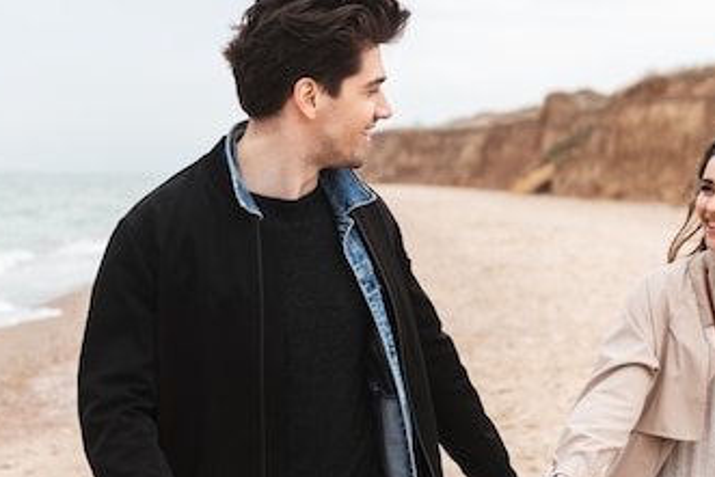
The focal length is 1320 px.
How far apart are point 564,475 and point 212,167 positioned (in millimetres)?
1225

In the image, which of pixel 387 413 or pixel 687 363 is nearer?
pixel 387 413

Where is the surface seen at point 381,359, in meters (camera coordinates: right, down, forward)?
(0.05, 0.25, 2.75)

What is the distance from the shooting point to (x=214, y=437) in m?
2.57

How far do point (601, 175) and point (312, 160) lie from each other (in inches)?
1761

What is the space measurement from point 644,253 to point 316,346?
21.0 m

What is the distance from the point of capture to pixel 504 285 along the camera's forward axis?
62.7ft

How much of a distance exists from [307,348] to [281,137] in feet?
1.46

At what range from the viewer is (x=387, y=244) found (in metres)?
2.89

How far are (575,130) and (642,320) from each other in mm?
50440

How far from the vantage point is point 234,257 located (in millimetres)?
2605

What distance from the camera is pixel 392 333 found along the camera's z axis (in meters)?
2.79

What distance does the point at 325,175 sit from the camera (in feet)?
9.39

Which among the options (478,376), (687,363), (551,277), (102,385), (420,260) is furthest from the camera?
(420,260)

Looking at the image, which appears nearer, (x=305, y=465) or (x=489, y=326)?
(x=305, y=465)

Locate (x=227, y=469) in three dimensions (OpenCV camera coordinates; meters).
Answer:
(-0.25, 0.45, 2.57)

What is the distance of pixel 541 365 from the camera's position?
12.5 metres

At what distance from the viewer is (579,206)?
138ft

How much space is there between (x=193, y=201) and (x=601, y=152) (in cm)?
4628

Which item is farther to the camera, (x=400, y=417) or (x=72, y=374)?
(x=72, y=374)

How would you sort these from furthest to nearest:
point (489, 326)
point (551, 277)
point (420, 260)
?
point (420, 260), point (551, 277), point (489, 326)

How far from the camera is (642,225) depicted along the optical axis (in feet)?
103

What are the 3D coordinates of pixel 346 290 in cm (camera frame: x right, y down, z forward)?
(-2, 11, 276)
